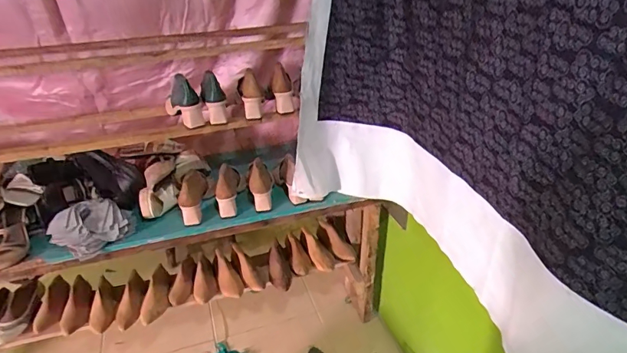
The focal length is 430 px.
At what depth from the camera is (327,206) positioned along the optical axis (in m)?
1.29

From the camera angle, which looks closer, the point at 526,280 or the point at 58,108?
the point at 526,280

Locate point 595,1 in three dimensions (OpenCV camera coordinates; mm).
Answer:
(388, -240, 587)

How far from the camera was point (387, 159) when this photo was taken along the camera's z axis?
4.180ft

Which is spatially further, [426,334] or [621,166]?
[426,334]

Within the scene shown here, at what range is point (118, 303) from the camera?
55.09 inches

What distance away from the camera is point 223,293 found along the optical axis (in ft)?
4.91

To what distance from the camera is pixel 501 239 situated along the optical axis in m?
0.87

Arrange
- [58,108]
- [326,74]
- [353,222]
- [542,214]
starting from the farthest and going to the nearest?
[353,222] → [58,108] → [326,74] → [542,214]

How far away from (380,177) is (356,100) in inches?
9.58

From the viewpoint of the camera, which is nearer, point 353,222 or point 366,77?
point 366,77

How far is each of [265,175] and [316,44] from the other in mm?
418

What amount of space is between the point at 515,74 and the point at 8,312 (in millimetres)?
1709

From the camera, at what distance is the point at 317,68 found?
120.1cm

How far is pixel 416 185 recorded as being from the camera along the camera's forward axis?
122.0cm

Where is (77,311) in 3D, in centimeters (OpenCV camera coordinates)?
(-79.8, 45.8, 144.4)

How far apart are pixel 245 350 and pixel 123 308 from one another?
47.8 cm

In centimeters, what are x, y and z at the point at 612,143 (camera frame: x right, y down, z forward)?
(39.7, -4.3, 56.5)

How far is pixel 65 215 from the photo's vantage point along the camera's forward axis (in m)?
1.21

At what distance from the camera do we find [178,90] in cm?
116.5

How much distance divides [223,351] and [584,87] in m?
1.43

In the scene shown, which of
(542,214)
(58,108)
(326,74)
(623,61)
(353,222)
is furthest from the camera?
(353,222)

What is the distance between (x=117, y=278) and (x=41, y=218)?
32.25 inches
